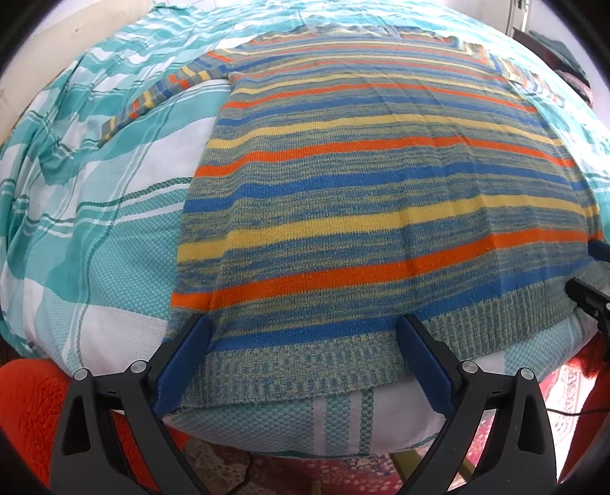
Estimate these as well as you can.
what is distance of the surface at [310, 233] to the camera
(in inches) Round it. 4 inches from the camera.
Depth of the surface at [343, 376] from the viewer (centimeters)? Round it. 8 centimeters.
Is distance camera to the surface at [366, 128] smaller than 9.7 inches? Yes
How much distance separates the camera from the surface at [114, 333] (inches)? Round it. Roughly 4 inches from the viewpoint.
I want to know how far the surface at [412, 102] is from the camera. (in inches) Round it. The camera is 6 inches from the surface at [412, 102].
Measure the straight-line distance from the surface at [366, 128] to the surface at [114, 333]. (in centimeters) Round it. My estimate is 20 centimeters.
